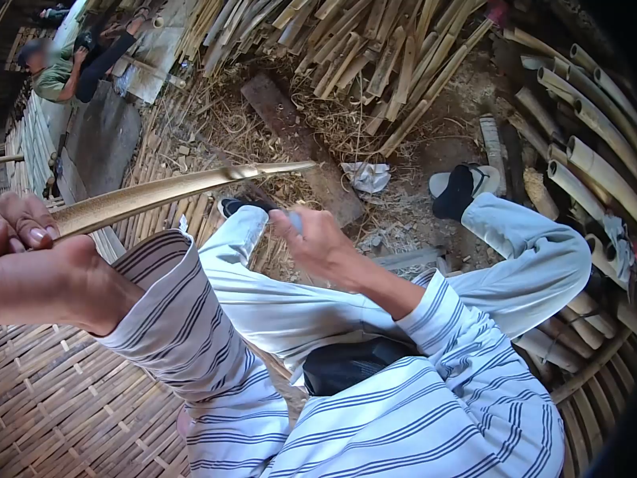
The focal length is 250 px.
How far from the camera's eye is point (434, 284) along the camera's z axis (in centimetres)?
30.7

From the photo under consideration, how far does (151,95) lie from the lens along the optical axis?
3.020ft

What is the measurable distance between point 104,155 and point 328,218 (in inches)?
66.22

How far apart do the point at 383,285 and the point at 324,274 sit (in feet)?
0.259

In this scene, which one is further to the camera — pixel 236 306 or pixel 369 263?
pixel 236 306

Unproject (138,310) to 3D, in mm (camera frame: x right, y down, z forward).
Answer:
(-120, 49, 128)

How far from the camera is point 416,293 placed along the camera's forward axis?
311mm

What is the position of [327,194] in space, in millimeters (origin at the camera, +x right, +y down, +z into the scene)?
(30, -149, 812)

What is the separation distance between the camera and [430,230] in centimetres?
76.8

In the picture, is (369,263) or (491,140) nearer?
(369,263)

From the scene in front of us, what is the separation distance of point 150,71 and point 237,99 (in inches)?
27.01

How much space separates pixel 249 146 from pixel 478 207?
79.7 centimetres

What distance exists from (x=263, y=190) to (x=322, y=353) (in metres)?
0.681

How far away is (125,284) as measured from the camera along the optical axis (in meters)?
0.142

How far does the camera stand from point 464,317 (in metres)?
0.281

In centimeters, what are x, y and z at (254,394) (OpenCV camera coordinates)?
(-7.6, 20.1, 26.4)

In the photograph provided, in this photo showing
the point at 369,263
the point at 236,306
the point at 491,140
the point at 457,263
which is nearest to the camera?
the point at 369,263

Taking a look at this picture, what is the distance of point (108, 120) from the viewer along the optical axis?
3.368ft

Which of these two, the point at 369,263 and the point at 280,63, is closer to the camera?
the point at 369,263

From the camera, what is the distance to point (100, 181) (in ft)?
3.629

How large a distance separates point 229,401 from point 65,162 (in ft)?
8.092

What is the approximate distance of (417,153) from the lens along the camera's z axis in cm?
71.7

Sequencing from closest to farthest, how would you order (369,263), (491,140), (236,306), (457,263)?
(369,263) < (236,306) < (491,140) < (457,263)
